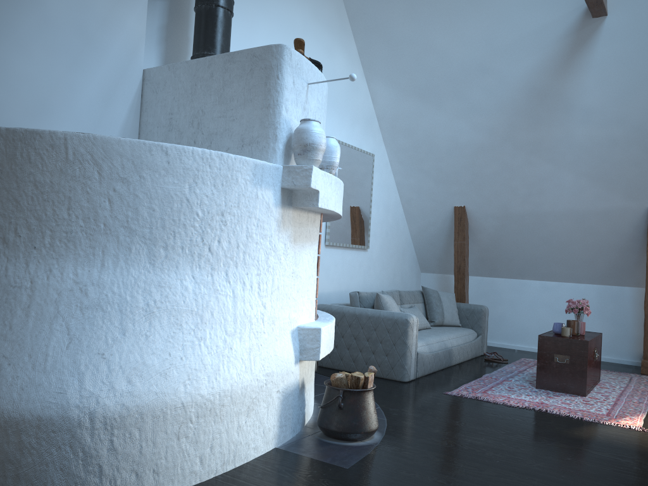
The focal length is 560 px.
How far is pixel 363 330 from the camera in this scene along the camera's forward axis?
5.29 metres

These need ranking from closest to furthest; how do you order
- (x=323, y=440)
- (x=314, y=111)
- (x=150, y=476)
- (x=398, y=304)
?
(x=150, y=476)
(x=323, y=440)
(x=314, y=111)
(x=398, y=304)

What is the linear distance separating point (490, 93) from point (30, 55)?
4665 mm

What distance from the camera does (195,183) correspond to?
9.28 feet

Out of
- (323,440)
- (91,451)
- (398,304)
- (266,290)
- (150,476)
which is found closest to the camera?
(91,451)

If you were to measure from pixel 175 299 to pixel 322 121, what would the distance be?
1726mm

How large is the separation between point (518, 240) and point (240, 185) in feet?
17.1

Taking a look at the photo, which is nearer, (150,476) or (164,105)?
(150,476)

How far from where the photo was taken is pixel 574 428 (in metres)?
3.91

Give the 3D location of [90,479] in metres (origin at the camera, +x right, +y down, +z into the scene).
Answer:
(-0.93, 0.94, 2.24)

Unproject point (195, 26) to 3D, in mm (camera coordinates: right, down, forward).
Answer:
(-933, -1579, 4087)

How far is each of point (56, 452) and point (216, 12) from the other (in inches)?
122

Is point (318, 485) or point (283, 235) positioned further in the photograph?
point (283, 235)

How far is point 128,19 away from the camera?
3759mm

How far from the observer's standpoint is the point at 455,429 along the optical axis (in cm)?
370

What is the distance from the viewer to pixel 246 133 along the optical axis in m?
3.34

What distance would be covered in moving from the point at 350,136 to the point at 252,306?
396 centimetres

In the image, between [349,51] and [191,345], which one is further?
[349,51]

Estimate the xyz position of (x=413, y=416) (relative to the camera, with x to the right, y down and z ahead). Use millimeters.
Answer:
(632, 1222, 3963)

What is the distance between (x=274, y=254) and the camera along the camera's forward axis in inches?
126

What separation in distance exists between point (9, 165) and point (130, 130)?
1.29m

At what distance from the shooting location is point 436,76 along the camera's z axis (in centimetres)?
639

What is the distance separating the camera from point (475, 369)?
19.4ft
